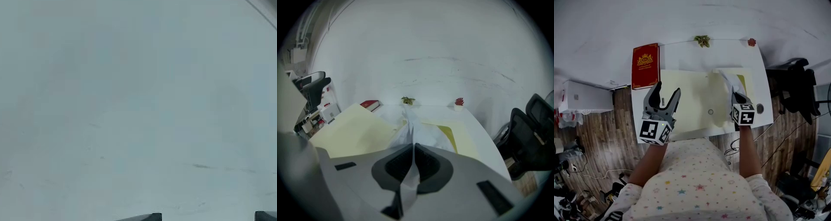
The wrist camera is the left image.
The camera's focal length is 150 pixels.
The estimated distance from the surface at x=174, y=78 to the surface at x=271, y=85 is 59.7 cm.
The surface at x=174, y=78 has a depth from the camera of 48.9 cm.
In this photo, of the surface at x=254, y=119 and the surface at x=271, y=85, the one closer to the camera is the surface at x=254, y=119.
In this image, the depth of the surface at x=195, y=198 is roughly 39.3 cm.
The straight-line distance between the surface at x=195, y=198 and the surface at x=132, y=129 is 29.4 cm.
